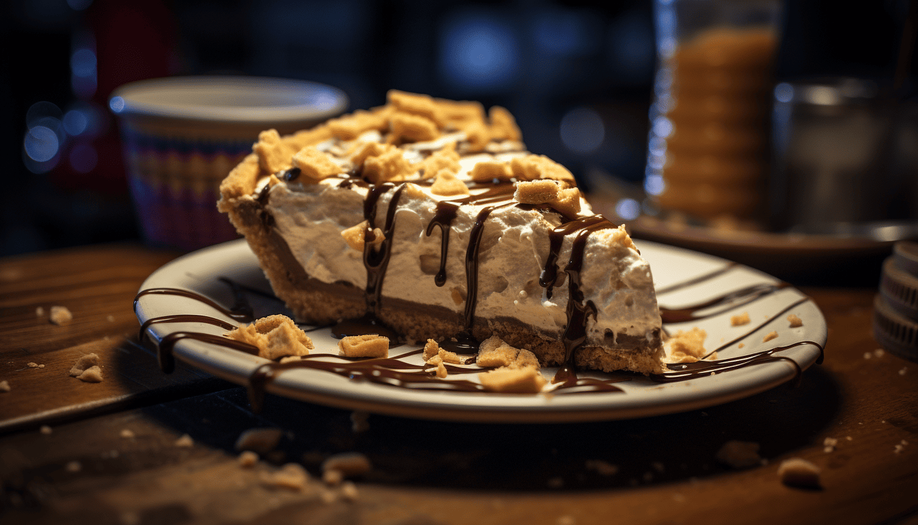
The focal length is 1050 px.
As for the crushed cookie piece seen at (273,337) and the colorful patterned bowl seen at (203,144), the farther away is the colorful patterned bowl.
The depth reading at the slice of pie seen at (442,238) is 32.3 cm.
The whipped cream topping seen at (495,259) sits 32.2 cm from the camera.
